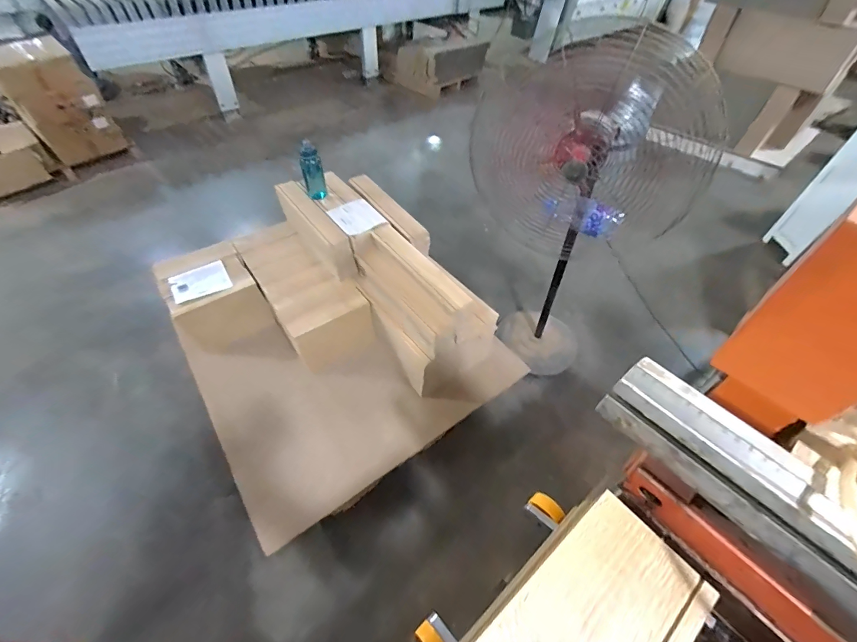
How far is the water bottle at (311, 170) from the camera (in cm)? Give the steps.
Edge pixels: (305, 139), (319, 200)
Actual size ≈ 26.0 cm
Size in the image = √((319 − 305)² + (200 − 139)²) = 63 px
Focal length ≈ 370 px
Distance from the camera = focal length × actual size ÷ size in the image = 370 × 26.0 ÷ 63 = 152.7 cm
